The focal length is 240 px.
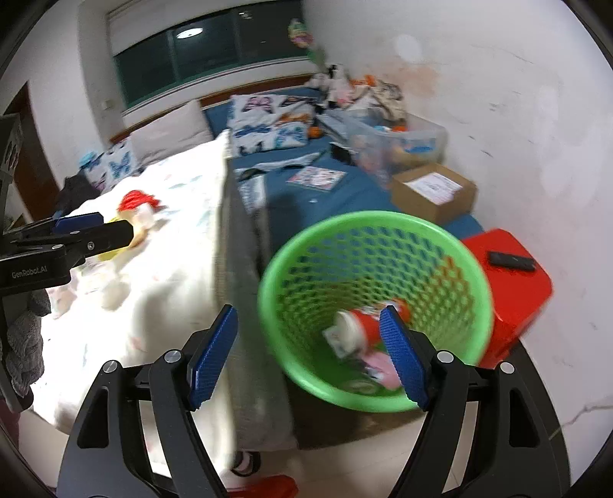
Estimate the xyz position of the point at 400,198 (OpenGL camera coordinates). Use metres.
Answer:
(0.312, 0.164, -0.744)

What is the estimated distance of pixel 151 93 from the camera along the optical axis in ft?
5.48

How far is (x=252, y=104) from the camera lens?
4.439 ft

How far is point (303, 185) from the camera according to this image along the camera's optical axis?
3.161 ft

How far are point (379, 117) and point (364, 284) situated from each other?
94.4 centimetres

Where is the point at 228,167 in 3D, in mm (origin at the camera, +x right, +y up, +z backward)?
(-172, 170, -469)

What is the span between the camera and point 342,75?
1.24 metres

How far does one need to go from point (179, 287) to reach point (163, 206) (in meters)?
0.23

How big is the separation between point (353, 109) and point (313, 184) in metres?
0.53

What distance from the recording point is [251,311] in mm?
313

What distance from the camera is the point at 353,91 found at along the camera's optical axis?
1.15m

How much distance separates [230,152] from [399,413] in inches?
25.17

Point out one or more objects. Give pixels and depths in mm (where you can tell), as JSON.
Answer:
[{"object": "red stool", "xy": [513, 291]}, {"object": "black remote", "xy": [512, 261]}, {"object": "red pizza cup", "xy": [368, 326], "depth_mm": 347}, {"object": "clear storage bin", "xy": [402, 142]}, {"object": "blue mattress", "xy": [326, 199], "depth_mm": 865}, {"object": "cardboard box", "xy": [437, 195]}]

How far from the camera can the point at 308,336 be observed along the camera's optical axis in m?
0.38

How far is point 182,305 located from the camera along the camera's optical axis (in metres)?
0.22

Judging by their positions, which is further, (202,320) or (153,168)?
(153,168)

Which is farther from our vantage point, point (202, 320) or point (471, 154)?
point (471, 154)

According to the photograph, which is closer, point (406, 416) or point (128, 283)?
point (128, 283)
